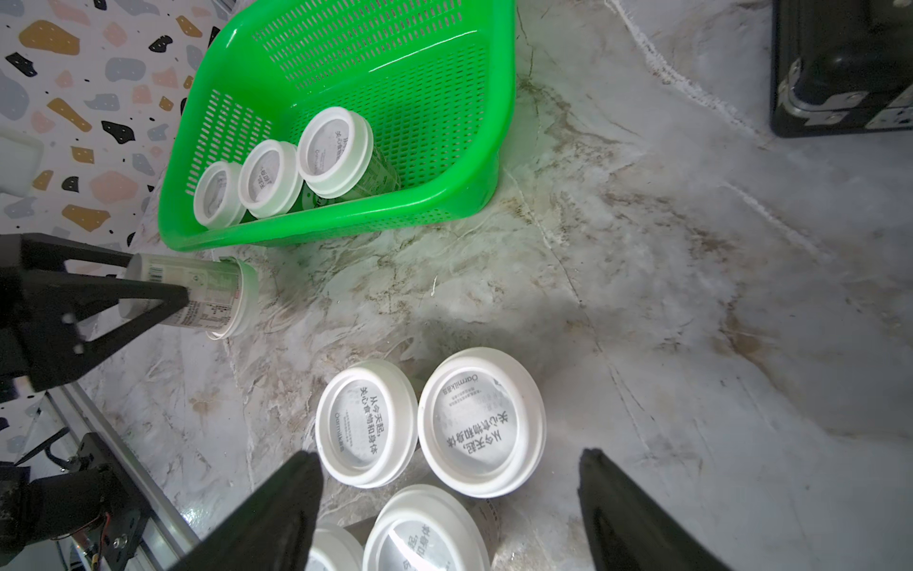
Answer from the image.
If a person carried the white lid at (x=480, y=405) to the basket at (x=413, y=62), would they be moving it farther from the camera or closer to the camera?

farther

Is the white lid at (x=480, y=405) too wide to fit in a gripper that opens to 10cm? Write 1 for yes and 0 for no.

0

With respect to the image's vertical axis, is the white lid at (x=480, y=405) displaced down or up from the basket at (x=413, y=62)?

down

